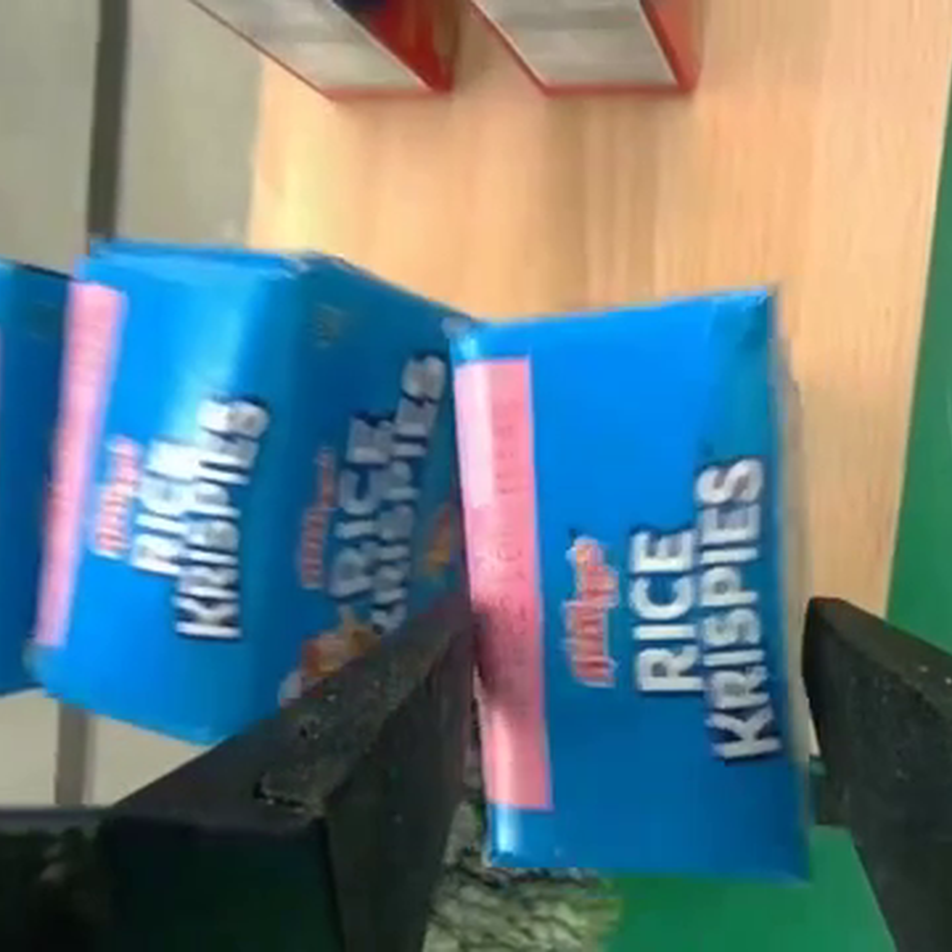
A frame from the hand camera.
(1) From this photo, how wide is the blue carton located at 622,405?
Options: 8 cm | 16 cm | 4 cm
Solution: 4 cm
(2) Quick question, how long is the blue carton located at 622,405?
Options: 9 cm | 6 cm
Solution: 6 cm
